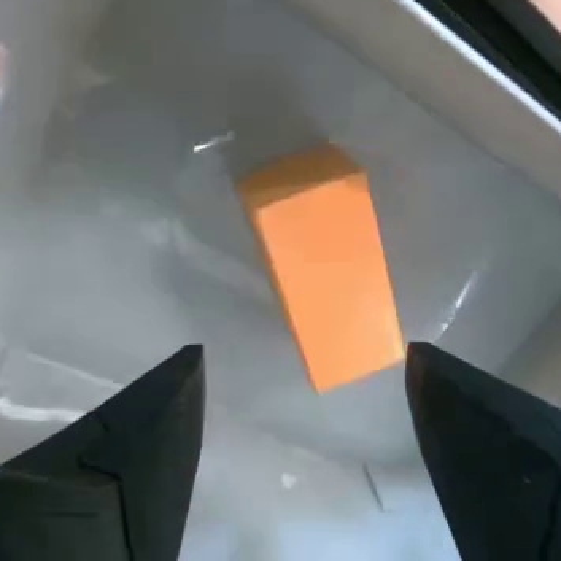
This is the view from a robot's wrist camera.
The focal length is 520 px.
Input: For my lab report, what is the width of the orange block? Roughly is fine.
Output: The real width of the orange block is roughly 30 mm.
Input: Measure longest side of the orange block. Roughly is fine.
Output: Measured end to end, the orange block is approximately 68 mm.
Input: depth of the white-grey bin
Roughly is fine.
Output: Seen from the camera, the white-grey bin lies at a depth of 137 mm.
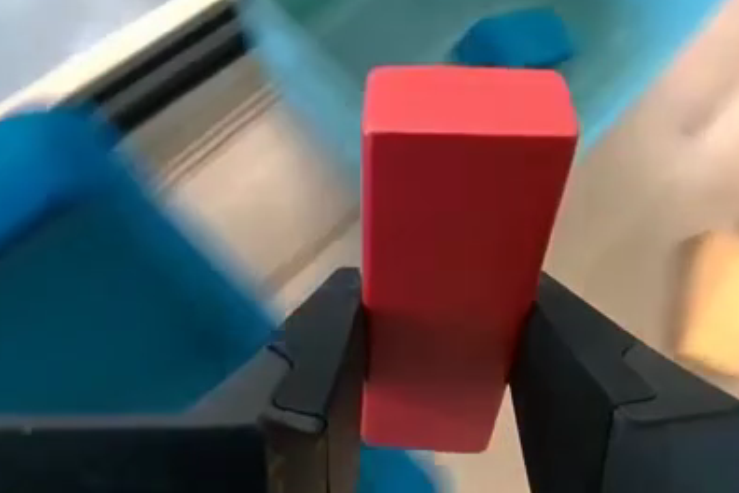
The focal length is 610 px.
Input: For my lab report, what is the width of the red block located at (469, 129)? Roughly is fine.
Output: The real width of the red block located at (469, 129) is roughly 24 mm.
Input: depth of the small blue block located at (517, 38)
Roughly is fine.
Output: Seen from the camera, the small blue block located at (517, 38) lies at a depth of 284 mm.
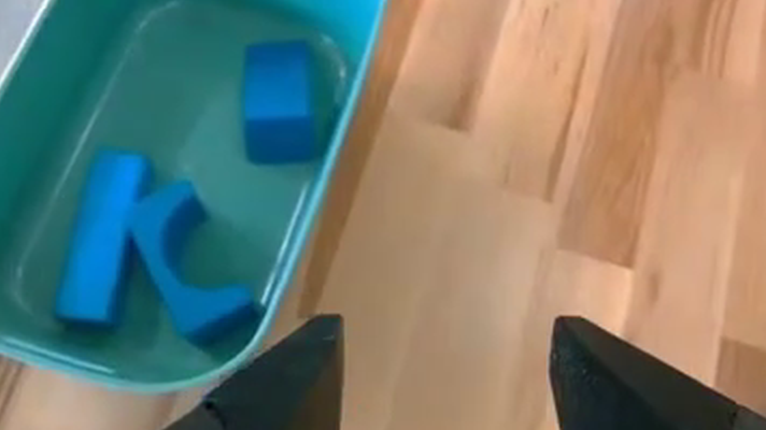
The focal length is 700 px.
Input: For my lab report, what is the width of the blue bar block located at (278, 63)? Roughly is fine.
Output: The real width of the blue bar block located at (278, 63) is roughly 31 mm.
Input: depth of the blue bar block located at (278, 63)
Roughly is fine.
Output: Seen from the camera, the blue bar block located at (278, 63) lies at a depth of 324 mm.
